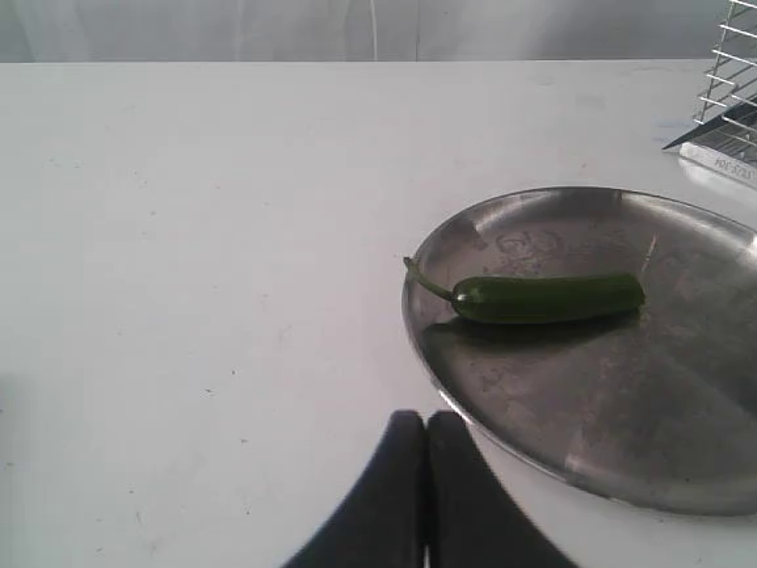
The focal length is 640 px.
Carrying the vegetable at pixel (550, 297) to the steel plate at pixel (682, 434) means a horizontal move to the right in the frame.
In image terms, the vertical direction the steel plate at pixel (682, 434) must move to reach the vegetable at pixel (550, 297) is up.
